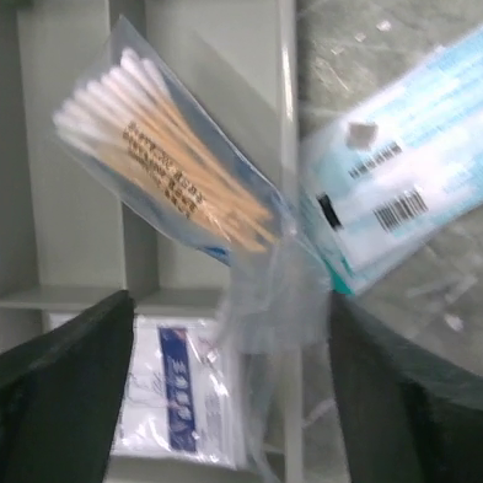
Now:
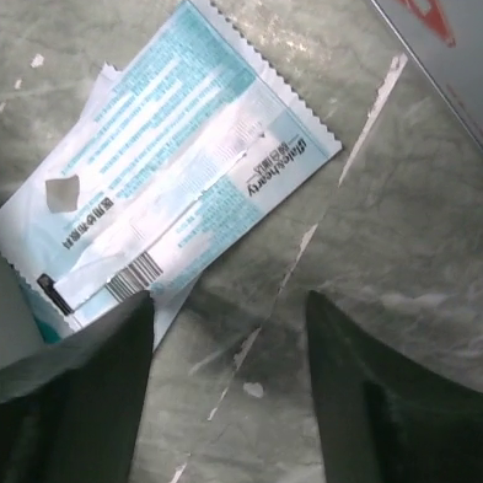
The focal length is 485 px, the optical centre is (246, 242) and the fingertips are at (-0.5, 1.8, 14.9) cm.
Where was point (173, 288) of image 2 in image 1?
[429, 225]
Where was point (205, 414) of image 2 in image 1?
[405, 333]
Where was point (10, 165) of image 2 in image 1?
[326, 96]
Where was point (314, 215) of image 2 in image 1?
out of view
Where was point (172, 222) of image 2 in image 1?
[446, 173]
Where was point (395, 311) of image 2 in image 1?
out of view
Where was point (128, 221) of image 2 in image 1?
[410, 166]
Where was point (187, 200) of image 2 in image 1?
[464, 158]
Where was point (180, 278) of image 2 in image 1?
[439, 218]
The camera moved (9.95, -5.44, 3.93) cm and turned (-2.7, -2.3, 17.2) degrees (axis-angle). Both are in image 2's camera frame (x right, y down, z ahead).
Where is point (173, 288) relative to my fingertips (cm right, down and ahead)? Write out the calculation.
Match in image 1: (429, 225)
Lens distortion: small
With the camera's turn undone = (429, 225) rotated by (2.7, 2.3, -17.2) degrees = (435, 144)
Disparity in x = 435 - 173 = 262 px
Pixels from centre = 435 - 246 = 189 px
Depth = (focal length * move right - pixels from centre * move ahead) / disparity = (485 * 9.95 - 189 * 3.93) / 262 = (4825.75 - 742.77) / 262 = 4082.98 / 262 = 15.6 cm
Right of the camera = (x - centre x) * depth / focal length = (173 - 246) * 15.6 / 485 = -2.3 cm
Down from the camera = (y - centre y) * depth / focal length = (288 - 242) * 15.6 / 485 = 1.5 cm
From the fingertips = (right, down, depth) - fingertips = (-2.3, 1.5, 15.6) - (-0.5, 1.8, 14.9) = (-1.8, -0.3, 0.7) cm
Between the fingers? maybe
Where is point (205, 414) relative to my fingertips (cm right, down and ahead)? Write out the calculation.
Match in image 1: (405, 333)
Lens distortion: small
With the camera's turn undone = (405, 333) rotated by (2.7, 2.3, -17.2) degrees = (442, 257)
Disparity in x = 442 - 205 = 237 px
Pixels from centre = 442 - 246 = 196 px
Depth = (focal length * move right - pixels from centre * move ahead) / disparity = (485 * 9.95 - 196 * 3.93) / 237 = (4825.75 - 770.28) / 237 = 4055.47 / 237 = 17.1 cm
Right of the camera = (x - centre x) * depth / focal length = (205 - 246) * 17.1 / 485 = -1.4 cm
Down from the camera = (y - centre y) * depth / focal length = (414 - 242) * 17.1 / 485 = 6.1 cm
From the fingertips = (right, down, depth) - fingertips = (-1.4, 6.1, 17.1) - (-0.5, 1.8, 14.9) = (-0.9, 4.3, 2.2) cm
Between the fingers? no
